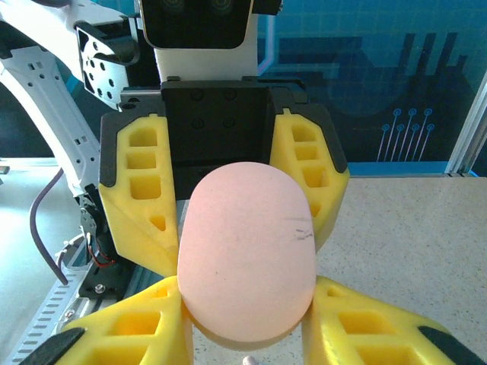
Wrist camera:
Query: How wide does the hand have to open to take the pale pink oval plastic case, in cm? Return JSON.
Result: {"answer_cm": 3.9}
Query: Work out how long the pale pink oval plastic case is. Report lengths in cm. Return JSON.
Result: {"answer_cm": 5.5}
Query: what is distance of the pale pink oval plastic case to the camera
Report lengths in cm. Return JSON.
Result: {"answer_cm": 8.3}
